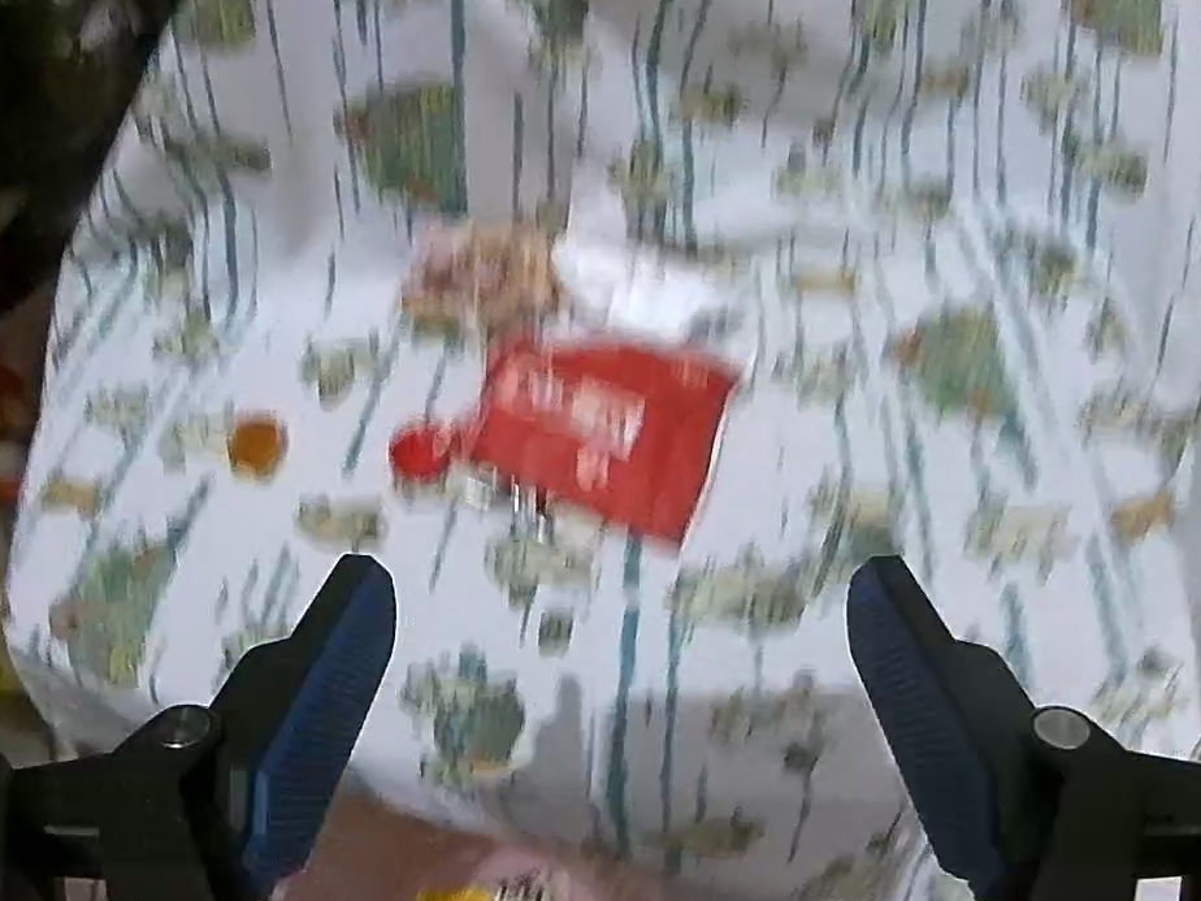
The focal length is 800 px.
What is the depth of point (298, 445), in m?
0.353
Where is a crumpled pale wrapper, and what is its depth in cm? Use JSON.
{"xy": [489, 269], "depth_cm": 36.8}
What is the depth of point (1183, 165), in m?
0.359
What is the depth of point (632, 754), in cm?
25.3
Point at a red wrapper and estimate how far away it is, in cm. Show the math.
Location: (606, 425)
Opposite edges: (487, 379), (711, 460)
Size in pixels = √((711 − 487)² + (460 − 379)²) = 238 px
Physical size ≈ 9.9 cm
Distance = focal length × physical size / size in pixels = 800 × 9.9 / 238 = 33.3 cm
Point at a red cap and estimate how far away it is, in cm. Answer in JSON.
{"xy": [424, 451], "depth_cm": 34.5}
